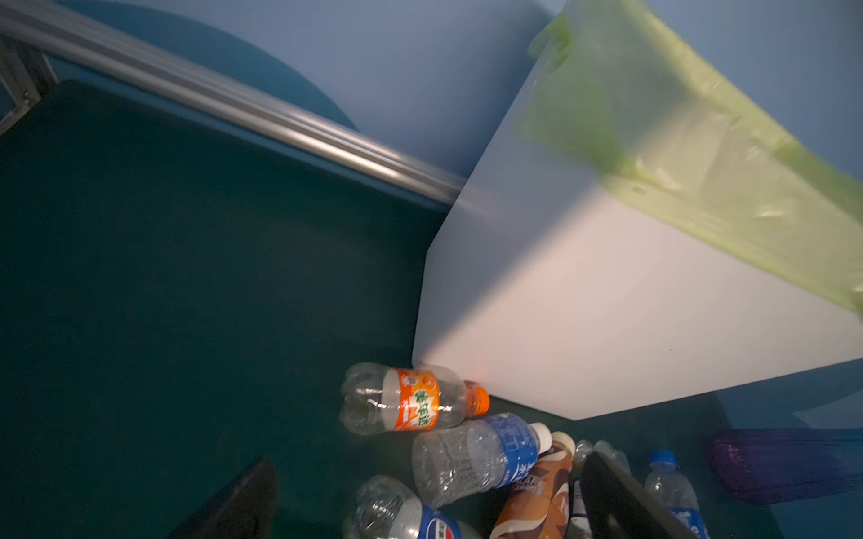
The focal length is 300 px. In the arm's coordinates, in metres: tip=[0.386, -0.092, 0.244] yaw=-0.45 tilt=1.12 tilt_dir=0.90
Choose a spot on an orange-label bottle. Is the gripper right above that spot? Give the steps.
Orange-label bottle: pixel (406, 401)
Where the gripper would land: (318, 492)
Gap right in the image ≈ 0.057 m
Gap up in the image ≈ 0.062 m
Image right, in the arm's axes = (cos(yaw), sin(yaw)) = (cos(-0.45), sin(-0.45)) = (0.900, -0.435)
Image up, in the arm's axes = (-sin(yaw), cos(yaw)) = (0.435, 0.900)
Move = gap right · image right + gap up · image up = 0.057 · (0.900, -0.435) + 0.062 · (0.435, 0.900) = (0.078, 0.031) m
New position = tip + move = (0.386, -0.092) + (0.078, 0.031) = (0.464, -0.061) m
Length of the move = √(0.078² + 0.031²) = 0.084 m
Lined up (within 0.02 m)? 0.084 ≥ 0.02, so no
